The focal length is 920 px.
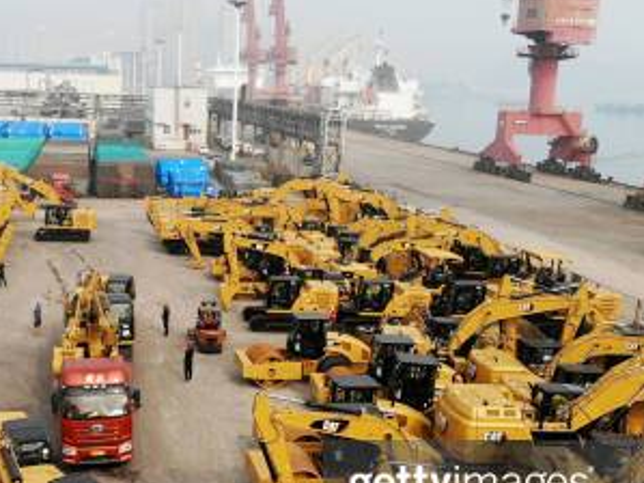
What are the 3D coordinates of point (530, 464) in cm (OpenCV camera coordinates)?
(440, 474, 1977)

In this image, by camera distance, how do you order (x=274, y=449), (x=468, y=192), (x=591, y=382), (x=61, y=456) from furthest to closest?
(x=468, y=192) > (x=591, y=382) > (x=61, y=456) > (x=274, y=449)

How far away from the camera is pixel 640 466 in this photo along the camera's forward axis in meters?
18.2

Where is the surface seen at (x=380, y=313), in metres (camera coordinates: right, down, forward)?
(2.08, 2.64, 33.83)

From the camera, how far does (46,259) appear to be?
149ft

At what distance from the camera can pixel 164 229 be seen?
48.5m

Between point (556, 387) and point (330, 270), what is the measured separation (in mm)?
15847

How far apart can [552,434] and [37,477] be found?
11088 mm

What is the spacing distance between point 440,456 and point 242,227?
24806 millimetres

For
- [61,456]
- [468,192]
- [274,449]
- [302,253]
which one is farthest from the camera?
[468,192]

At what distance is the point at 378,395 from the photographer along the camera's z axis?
23.0 metres

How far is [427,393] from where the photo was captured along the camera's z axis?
22.7m

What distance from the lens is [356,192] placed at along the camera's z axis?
179 ft

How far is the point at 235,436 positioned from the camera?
23.5 metres

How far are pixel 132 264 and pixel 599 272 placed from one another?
76.1ft

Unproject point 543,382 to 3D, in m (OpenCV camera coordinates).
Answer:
(5.43, 3.51, 23.29)

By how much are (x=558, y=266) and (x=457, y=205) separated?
33118mm

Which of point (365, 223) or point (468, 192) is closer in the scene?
point (365, 223)

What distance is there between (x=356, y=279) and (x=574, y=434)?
1487 cm

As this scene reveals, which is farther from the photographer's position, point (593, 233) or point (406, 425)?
point (593, 233)

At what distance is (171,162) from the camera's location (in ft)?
231

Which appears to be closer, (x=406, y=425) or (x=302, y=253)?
(x=406, y=425)

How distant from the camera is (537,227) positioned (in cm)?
6118
